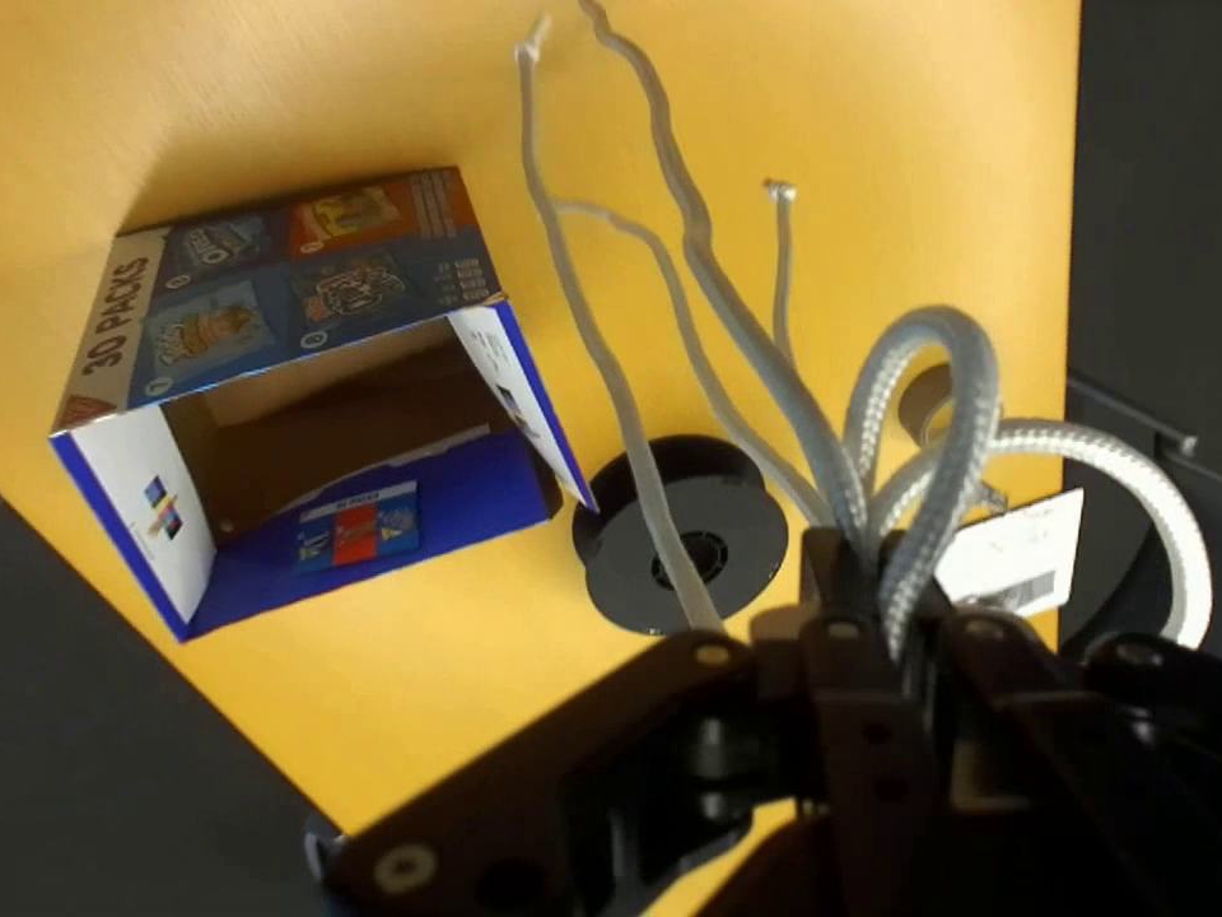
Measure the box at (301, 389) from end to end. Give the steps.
Actual size ~ 24.7 cm
Edge pixels: (67, 467), (515, 318)
Apparent size = sqrt((515 - 67)**2 + (467 - 318)**2) = 472 px
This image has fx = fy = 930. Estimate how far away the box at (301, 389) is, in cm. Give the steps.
Distance from the camera = focal length * actual size / apparent size = 930 * 24.7 / 472 = 48.7 cm
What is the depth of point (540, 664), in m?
0.983
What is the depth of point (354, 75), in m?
0.615
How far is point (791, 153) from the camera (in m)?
0.725
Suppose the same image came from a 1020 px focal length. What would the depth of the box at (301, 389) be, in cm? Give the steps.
Distance from the camera = focal length * actual size / apparent size = 1020 * 24.7 / 472 = 53.4 cm
